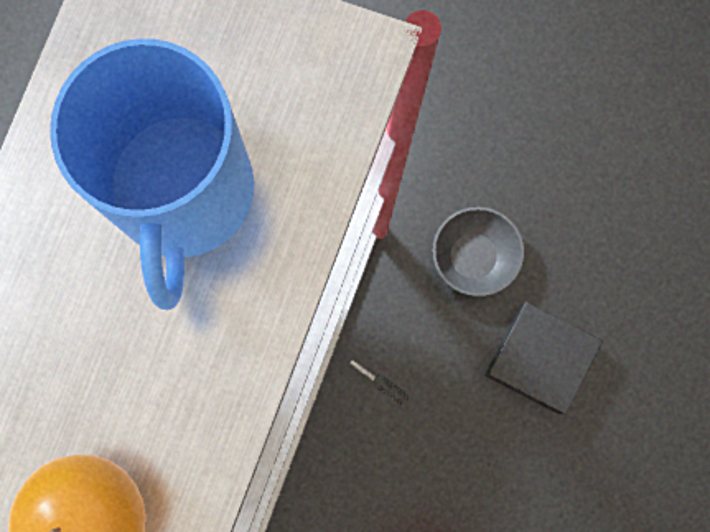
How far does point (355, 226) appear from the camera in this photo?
2.180 feet

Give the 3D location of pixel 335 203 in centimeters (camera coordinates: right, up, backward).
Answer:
(-1.2, 3.5, -48.6)

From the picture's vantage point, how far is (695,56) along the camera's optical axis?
108.8 centimetres

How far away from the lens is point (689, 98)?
1.079 meters

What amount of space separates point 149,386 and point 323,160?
16.2 centimetres

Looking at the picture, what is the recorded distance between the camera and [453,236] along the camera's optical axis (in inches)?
40.76

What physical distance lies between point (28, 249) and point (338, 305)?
396 mm

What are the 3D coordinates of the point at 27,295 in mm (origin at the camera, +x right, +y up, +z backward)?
(-188, -17, -473)

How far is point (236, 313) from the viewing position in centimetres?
47.4

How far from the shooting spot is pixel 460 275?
103.0cm

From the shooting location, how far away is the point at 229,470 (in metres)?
0.459

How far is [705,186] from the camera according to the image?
1.060m

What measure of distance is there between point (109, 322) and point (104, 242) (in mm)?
46

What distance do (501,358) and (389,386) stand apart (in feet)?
0.436

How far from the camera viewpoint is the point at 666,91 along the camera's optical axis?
3.544 feet

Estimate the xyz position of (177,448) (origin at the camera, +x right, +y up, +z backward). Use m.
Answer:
(-0.099, -0.102, -0.460)
